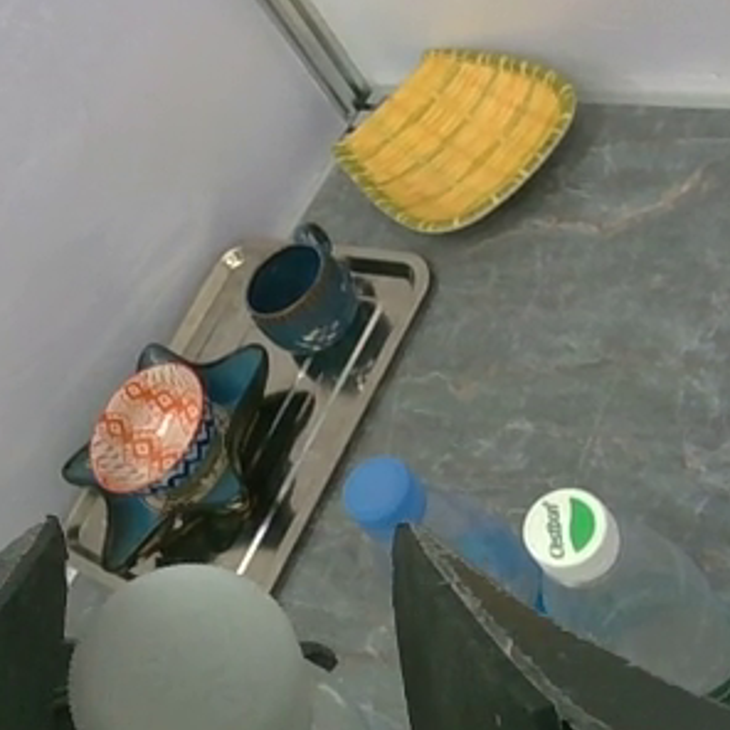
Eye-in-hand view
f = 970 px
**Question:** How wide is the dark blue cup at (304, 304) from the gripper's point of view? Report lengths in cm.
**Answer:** 8.4

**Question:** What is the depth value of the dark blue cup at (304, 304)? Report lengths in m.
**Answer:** 0.753

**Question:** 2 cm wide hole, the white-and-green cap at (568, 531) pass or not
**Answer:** No.

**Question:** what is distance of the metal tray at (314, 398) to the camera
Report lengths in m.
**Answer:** 0.781

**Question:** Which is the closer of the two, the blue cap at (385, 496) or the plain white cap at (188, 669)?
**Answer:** plain white cap

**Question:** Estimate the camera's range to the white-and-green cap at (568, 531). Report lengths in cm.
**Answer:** 35.0

